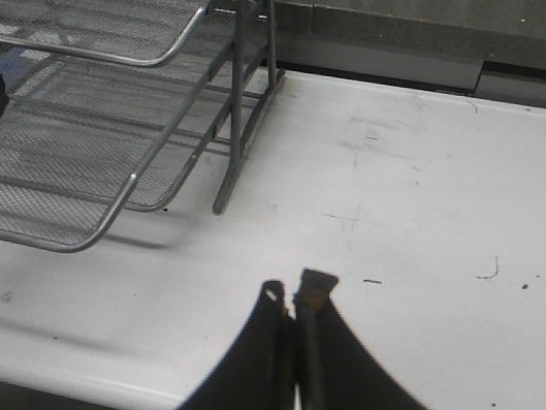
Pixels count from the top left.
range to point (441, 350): 384 mm.
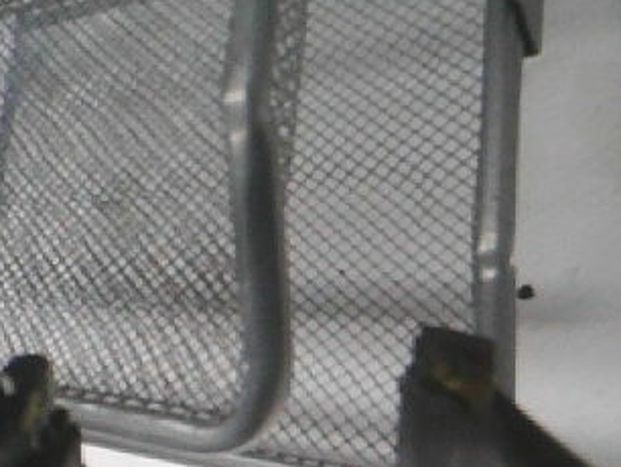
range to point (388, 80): 273 mm.
